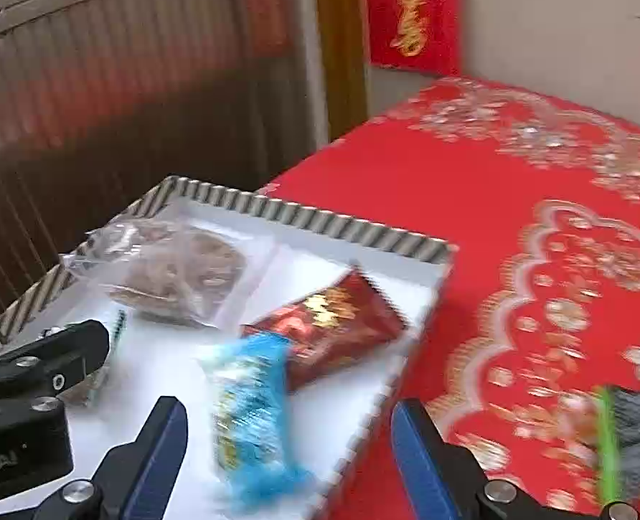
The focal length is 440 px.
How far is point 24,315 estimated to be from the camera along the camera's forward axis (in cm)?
23.8

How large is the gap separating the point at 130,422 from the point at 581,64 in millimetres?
669

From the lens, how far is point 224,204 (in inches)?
12.43

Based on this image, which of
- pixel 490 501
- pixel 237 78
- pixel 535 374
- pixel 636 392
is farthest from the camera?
pixel 237 78

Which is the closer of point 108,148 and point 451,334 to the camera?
point 451,334

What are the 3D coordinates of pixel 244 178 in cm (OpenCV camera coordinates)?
(-11.5, -12.6, 66.4)

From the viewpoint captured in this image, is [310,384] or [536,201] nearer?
[310,384]

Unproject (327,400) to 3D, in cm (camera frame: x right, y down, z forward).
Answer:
(0.4, 7.0, 21.3)

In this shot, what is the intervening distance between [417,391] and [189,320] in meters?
0.141

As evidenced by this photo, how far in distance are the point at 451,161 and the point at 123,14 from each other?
0.388 m

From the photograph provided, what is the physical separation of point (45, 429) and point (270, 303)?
0.629 ft

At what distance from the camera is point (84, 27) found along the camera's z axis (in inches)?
14.75

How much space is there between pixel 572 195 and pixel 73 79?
50.7cm

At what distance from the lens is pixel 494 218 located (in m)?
0.329

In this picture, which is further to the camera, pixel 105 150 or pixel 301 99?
pixel 301 99

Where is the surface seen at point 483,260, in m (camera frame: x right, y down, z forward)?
(0.113, -0.001, 0.291)

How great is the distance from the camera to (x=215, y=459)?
175mm

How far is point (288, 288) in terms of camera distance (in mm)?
276

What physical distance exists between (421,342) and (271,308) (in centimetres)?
9.1

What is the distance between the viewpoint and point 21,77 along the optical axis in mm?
340

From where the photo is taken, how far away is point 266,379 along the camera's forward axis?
0.634 feet

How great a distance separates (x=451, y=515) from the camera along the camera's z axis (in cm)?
7.0

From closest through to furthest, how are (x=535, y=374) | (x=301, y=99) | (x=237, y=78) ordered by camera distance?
1. (x=535, y=374)
2. (x=237, y=78)
3. (x=301, y=99)
